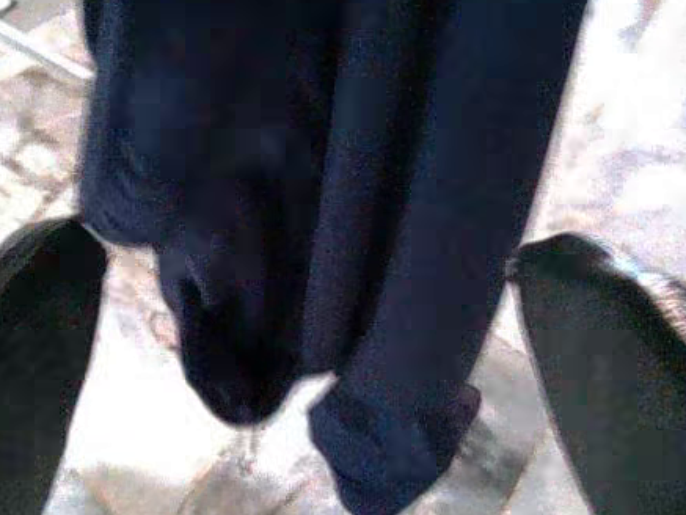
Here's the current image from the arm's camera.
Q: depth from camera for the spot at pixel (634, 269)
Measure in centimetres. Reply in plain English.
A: The spot at pixel (634, 269) sits 8.1 cm from the camera.
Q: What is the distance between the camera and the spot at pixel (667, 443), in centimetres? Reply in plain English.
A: Looking through the camera, the spot at pixel (667, 443) is about 7.1 cm away.
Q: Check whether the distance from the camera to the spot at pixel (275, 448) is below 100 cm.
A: Yep.
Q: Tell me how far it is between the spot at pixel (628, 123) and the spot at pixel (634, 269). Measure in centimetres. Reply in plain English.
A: The segment joining the spot at pixel (628, 123) and the spot at pixel (634, 269) has a length of 99.4 cm.
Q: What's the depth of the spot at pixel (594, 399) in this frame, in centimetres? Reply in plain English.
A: From where the picture was taken, the spot at pixel (594, 399) is about 8.5 cm away.
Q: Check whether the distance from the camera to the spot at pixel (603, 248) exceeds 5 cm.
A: Yep.
